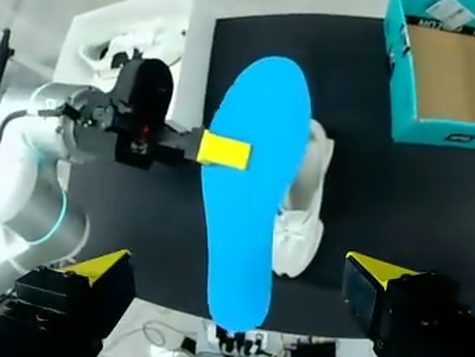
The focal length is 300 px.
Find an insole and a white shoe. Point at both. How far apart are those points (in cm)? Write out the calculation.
Insole: pixel (263, 110), depth ≈ 23.3 cm
White shoe: pixel (298, 225), depth ≈ 47.0 cm
Offset in the image plane ≈ 17.0 cm
Depth offset = 47.0 − 23.3 = 23.7 cm
Straight-line distance = √(offset in the image plane² + depth offset²) = √(17.0² + 23.7²) = 29.2 cm
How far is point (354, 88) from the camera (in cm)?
57.8
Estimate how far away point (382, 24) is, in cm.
58.2
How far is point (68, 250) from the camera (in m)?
0.319
